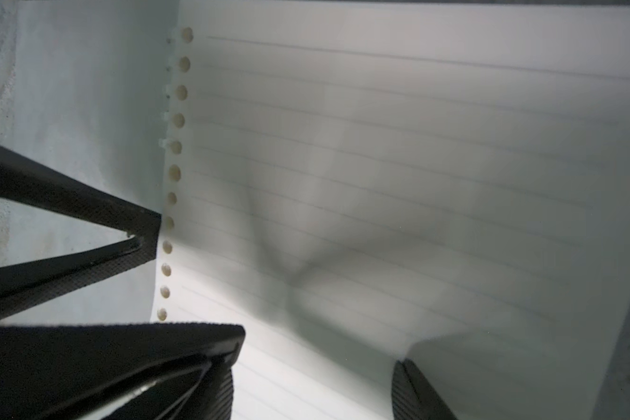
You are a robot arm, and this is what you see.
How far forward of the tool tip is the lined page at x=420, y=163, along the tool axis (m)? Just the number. 0.030
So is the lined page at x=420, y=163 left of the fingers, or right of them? right
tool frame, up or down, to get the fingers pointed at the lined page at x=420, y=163 up
